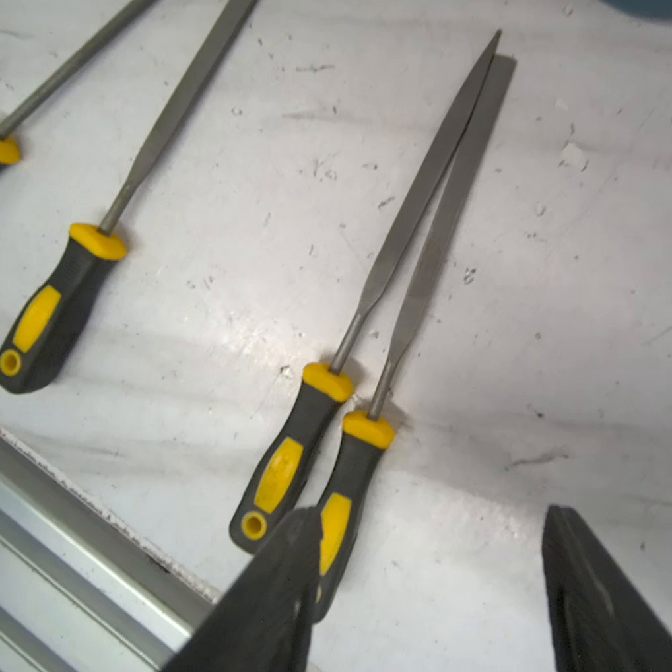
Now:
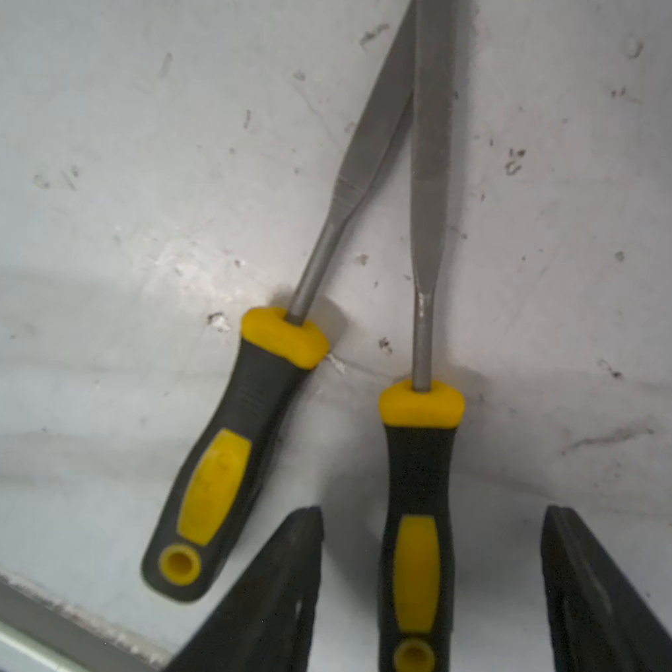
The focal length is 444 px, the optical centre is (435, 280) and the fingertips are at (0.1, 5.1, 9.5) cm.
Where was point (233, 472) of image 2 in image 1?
[291, 465]
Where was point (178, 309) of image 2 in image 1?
[262, 363]
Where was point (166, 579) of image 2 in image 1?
[244, 535]
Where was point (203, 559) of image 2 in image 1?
[268, 522]
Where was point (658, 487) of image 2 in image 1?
[573, 497]
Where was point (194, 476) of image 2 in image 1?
[267, 468]
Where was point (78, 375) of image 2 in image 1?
[199, 404]
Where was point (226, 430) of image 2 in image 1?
[289, 438]
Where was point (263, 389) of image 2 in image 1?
[313, 414]
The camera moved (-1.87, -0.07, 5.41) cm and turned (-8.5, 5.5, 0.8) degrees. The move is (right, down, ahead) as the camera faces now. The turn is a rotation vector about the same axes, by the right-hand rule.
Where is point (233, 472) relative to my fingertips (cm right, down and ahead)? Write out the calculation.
Same point in image 1: (291, 465)
Lens distortion: small, but non-square pixels can throw off triangulation
Depth ≈ 8.6 cm
Right of the camera ≈ -3.9 cm
Down from the camera ≈ 3.4 cm
From the fingertips = (right, down, depth) − fingertips = (-3.9, 3.4, 8.6) − (0.1, 5.1, 9.5) = (-4.0, -1.7, -0.9) cm
Between the fingers? no
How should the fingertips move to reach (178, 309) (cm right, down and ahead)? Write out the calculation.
Same point in image 1: (262, 363)
Lens distortion: small
Corrected for the turn = (262, 363) rotated by (8.5, -5.5, -0.8) degrees = (215, 301)
Parallax in x = 215 − 178 = 37 px
Pixels from centre = 215 − 435 = -220 px
Depth = (focal length × move right − pixels from centre × move ahead) ÷ parallax = (444 × (-1.87) − (-220) × 5.41) ÷ 37 = (-830.28 − (-1190.2)) ÷ 37 = 359.92 ÷ 37 = 9.7 cm
Right of the camera = (x − centre x) × depth ÷ focal length = (178 − 435) × 9.7 ÷ 444 = -5.6 cm
Down from the camera = (y − centre y) × depth ÷ focal length = (309 − 280) × 9.7 ÷ 444 = 0.6 cm
From the fingertips = (right, down, depth) − fingertips = (-5.6, 0.6, 9.7) − (0.1, 5.1, 9.5) = (-5.7, -4.5, 0.2) cm
Between the fingers? no
